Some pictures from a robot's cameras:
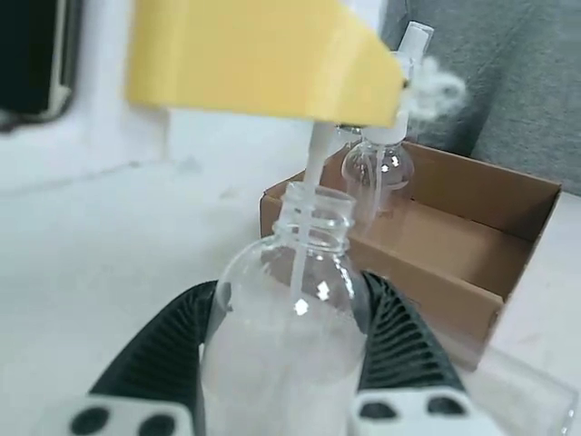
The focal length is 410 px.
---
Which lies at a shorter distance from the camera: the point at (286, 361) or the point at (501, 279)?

point at (286, 361)

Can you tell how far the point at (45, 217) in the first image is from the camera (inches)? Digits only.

13.0

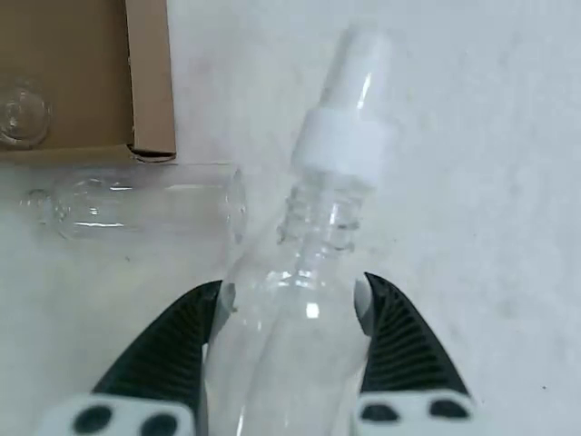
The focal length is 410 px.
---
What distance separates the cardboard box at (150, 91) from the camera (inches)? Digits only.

7.3

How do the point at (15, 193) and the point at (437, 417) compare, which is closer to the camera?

point at (437, 417)

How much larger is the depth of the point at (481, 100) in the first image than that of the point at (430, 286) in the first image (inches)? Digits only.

8.9

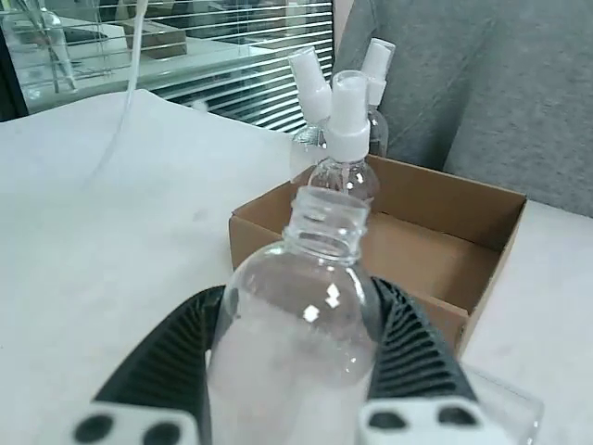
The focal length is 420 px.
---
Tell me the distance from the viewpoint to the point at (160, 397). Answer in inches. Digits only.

3.2

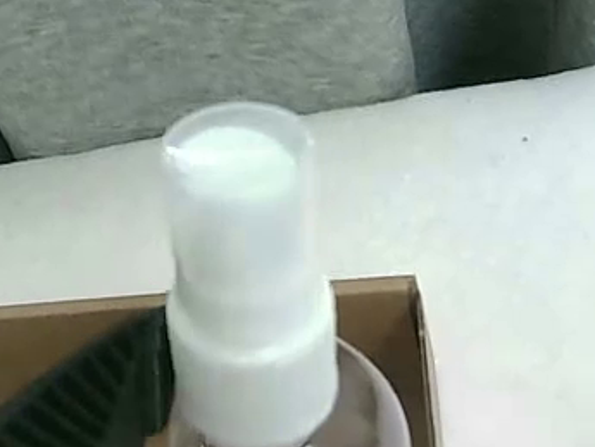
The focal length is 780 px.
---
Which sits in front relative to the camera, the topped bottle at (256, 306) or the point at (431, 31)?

topped bottle at (256, 306)

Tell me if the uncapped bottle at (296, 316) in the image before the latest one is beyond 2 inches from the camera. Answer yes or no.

yes

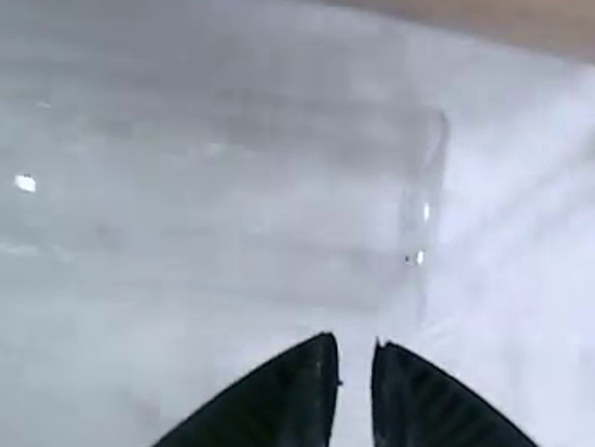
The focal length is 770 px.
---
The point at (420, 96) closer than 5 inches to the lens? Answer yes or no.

no

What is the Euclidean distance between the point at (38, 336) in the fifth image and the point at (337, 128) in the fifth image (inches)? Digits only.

3.3

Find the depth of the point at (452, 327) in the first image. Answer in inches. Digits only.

8.4

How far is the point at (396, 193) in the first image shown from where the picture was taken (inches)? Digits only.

9.1

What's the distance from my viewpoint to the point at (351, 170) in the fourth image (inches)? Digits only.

10.9

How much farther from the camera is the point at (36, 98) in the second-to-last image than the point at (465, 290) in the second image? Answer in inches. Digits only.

2.7

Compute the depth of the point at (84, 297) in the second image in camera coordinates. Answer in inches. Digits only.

9.3

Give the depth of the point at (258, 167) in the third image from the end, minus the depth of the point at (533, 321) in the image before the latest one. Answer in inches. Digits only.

8.8

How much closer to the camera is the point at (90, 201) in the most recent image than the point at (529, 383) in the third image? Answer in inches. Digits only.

1.9

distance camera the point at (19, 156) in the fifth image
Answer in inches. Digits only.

7.2

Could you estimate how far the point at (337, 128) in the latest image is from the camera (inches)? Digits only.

6.6

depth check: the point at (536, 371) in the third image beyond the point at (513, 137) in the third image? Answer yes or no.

no

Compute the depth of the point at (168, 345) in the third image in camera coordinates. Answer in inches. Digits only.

3.8

